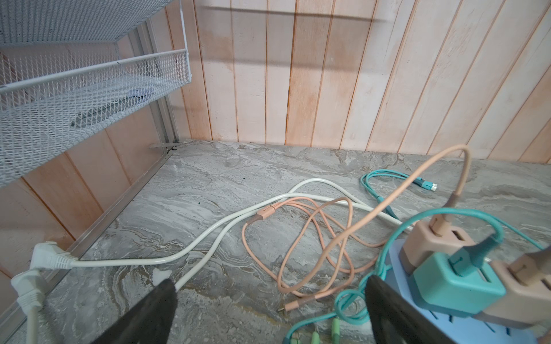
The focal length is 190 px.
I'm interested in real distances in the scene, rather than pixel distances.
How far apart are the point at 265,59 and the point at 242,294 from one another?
0.40 metres

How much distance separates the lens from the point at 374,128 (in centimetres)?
45.5

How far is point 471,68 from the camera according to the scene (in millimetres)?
380

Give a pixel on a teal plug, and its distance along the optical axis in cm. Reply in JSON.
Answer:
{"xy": [456, 286], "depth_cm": 13.9}

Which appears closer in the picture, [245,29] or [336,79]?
[245,29]

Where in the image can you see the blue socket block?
[503,335]

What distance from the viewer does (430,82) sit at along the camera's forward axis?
15.66 inches

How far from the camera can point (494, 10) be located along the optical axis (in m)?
0.34

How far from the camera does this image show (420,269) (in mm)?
164

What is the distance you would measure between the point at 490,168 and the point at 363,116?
0.902 feet

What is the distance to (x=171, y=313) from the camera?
0.291ft

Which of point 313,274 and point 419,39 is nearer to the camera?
point 313,274

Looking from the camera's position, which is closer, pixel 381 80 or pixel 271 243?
pixel 271 243

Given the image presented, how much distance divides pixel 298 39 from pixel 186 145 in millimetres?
312

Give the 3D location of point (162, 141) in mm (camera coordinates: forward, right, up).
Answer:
(472, -264, 79)

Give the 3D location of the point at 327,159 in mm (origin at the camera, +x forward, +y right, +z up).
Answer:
(408, 121, 31)

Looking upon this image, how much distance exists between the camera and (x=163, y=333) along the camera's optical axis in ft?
0.27

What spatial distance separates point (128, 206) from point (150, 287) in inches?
5.53

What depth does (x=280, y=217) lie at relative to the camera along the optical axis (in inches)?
11.07
